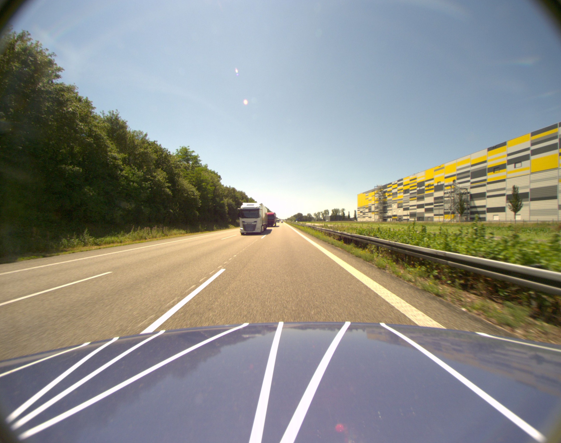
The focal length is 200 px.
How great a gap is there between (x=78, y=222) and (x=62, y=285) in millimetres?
16547

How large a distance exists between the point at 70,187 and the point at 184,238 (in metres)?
10.6

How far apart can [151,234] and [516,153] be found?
104598mm

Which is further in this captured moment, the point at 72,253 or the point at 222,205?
the point at 222,205

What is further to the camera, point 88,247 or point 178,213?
point 178,213

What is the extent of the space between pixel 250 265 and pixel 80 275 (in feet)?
18.8

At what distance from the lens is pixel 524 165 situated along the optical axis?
62711mm

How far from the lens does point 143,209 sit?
78.9ft

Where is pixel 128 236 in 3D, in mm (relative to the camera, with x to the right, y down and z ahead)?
(-14839, 1517, 19330)

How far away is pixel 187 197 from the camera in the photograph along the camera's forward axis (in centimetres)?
3427

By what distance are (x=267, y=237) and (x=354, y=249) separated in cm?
1125

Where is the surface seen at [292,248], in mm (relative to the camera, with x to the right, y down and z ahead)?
(705, 1570, 11598)

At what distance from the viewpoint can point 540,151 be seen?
193 feet

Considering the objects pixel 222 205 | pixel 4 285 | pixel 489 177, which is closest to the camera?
pixel 4 285

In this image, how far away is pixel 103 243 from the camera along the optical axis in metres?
16.1

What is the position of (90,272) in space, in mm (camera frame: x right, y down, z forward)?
(-6859, 1849, 7135)

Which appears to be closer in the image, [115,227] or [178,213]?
[115,227]

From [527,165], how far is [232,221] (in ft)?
313

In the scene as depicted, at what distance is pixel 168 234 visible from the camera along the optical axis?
25.6m

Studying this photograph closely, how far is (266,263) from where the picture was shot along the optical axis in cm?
777

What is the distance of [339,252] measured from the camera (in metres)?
9.69

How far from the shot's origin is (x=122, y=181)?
2202 cm

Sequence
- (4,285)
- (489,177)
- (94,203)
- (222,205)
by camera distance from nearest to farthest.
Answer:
(4,285) < (94,203) < (222,205) < (489,177)
